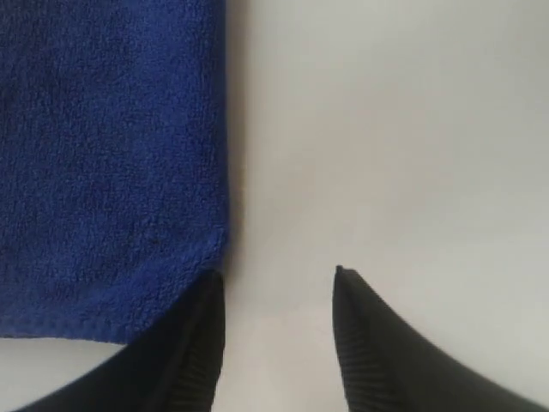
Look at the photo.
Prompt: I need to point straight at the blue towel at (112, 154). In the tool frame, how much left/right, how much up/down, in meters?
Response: The alignment correction needed for the blue towel at (112, 154) in the gripper's own frame is 0.063 m to the left and 0.026 m up.

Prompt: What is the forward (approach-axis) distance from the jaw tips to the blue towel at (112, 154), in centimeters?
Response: Approx. 5.6 cm.

